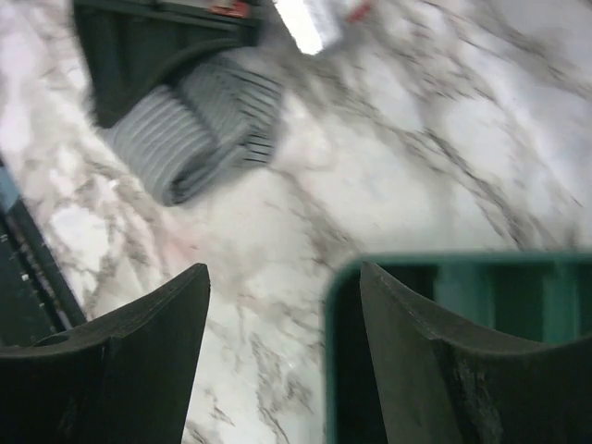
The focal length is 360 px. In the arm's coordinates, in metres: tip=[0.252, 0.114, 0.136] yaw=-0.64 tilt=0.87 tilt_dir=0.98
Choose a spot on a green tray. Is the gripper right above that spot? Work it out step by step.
Green tray: at (533, 296)
Where the gripper would land: (301, 249)
Gap right in the image ≈ 0.168 m
Gap up in the image ≈ -0.035 m
Image right, in the arm's axes = (cos(yaw), sin(yaw)) = (cos(-0.64), sin(-0.64)) = (0.802, -0.597)
Image up, in the arm's axes = (-sin(yaw), cos(yaw)) = (0.597, 0.802)
Move = gap right * image right + gap up * image up = 0.168 * (0.802, -0.597) + (-0.035) * (0.597, 0.802) = (0.114, -0.128) m
Target = tip + move = (0.252, 0.114) + (0.114, -0.128) = (0.366, -0.014) m
Length of the move = sqrt(0.114^2 + (-0.128)^2) = 0.171 m
Lined up (within 0.02 m)? 0.171 >= 0.02, so no
